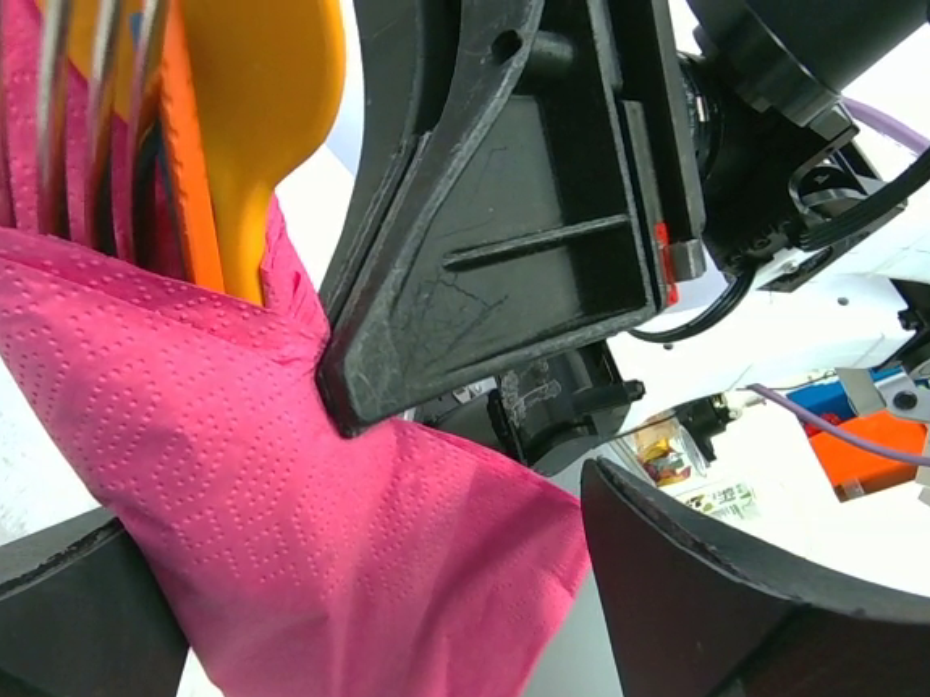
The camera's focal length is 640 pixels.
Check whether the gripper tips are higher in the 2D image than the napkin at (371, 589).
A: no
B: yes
B
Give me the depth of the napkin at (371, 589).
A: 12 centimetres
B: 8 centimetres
A
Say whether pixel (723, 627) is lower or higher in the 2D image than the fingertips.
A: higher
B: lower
B
